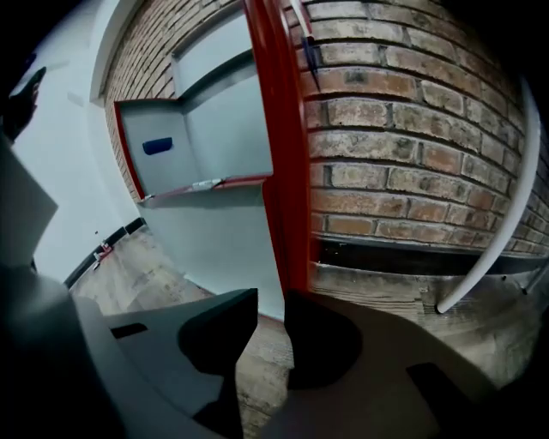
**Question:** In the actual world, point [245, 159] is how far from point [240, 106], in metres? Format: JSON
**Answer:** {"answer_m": 0.108}

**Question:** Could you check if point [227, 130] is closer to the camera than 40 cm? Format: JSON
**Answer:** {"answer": true}

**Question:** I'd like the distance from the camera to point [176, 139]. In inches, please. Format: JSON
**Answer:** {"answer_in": 9.6}

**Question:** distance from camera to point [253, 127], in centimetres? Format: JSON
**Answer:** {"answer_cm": 21.4}

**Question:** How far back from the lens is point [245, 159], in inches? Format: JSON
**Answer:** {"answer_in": 10.0}

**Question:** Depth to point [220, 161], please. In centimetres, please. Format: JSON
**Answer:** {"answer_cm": 27.8}

